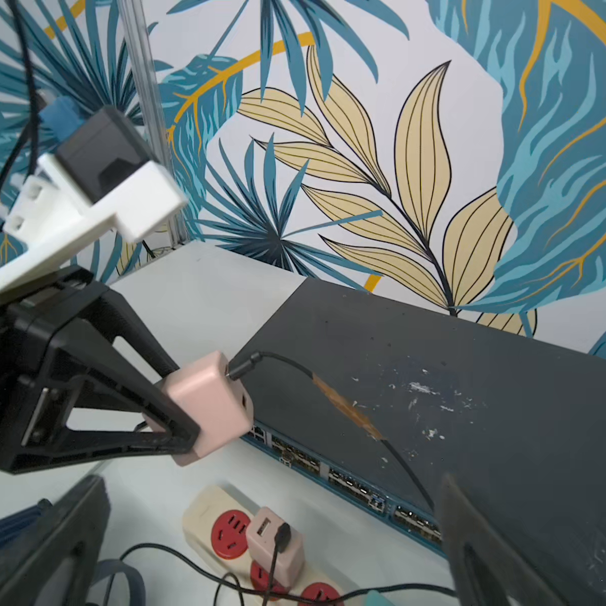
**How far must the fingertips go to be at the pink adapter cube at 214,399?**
The distance from the fingertips to the pink adapter cube at 214,399 is 8.4 cm.

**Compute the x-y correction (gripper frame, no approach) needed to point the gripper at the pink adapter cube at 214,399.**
Aligning the claw with the pink adapter cube at 214,399 in gripper coordinates takes 3.0 cm to the left and 3.3 cm down.

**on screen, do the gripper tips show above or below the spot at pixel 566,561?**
In the image, the gripper tips are above the spot at pixel 566,561.

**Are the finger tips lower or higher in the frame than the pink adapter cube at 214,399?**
The finger tips are lower in the frame.

